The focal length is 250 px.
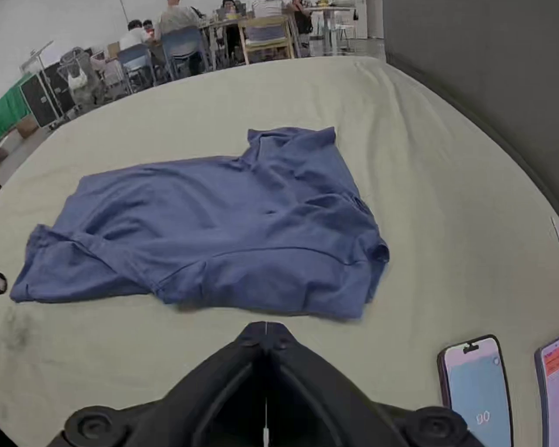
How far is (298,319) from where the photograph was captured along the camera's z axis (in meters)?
0.247

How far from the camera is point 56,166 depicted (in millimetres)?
651

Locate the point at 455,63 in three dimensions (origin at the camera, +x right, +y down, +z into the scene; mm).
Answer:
(502, -447, 490)

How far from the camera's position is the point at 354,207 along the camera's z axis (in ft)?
1.065

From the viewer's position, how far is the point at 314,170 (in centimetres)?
38.3

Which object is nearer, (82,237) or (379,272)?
(379,272)

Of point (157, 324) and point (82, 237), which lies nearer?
point (157, 324)

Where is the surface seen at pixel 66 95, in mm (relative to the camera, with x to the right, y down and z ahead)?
(-4404, -2698, 3442)

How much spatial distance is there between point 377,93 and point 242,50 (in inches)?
154.79

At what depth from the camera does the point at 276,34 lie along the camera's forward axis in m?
2.198

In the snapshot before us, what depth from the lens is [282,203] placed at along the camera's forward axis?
36.0 cm

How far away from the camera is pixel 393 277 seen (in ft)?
0.870

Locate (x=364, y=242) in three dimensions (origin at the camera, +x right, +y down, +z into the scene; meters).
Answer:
(0.104, 0.022, 0.291)

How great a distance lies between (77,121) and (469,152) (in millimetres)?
1797

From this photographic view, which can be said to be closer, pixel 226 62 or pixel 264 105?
pixel 264 105

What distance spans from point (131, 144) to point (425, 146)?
2.420ft

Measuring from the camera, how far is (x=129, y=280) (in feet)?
0.940

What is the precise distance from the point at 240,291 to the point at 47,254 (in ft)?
1.353

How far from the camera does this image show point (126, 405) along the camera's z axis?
18.7cm

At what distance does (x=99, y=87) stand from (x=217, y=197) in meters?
3.957

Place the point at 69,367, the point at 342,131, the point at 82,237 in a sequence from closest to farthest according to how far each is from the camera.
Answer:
the point at 69,367, the point at 82,237, the point at 342,131

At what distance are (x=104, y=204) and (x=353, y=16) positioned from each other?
329.8 cm

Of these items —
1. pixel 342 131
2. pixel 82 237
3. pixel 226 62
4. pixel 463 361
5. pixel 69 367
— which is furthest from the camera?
pixel 226 62
